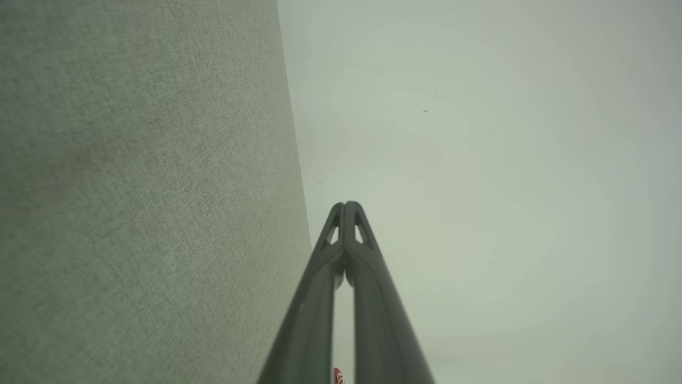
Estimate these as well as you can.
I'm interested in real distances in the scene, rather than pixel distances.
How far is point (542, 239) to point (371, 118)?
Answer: 54.5 centimeters
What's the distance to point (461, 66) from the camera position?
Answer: 51.1 centimeters
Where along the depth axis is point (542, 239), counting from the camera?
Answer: 66.0 centimeters
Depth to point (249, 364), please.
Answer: 28.3 centimeters
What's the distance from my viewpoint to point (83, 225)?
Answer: 11.6 centimeters
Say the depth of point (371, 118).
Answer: 56.6 centimeters
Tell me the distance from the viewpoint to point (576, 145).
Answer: 53.7 centimeters
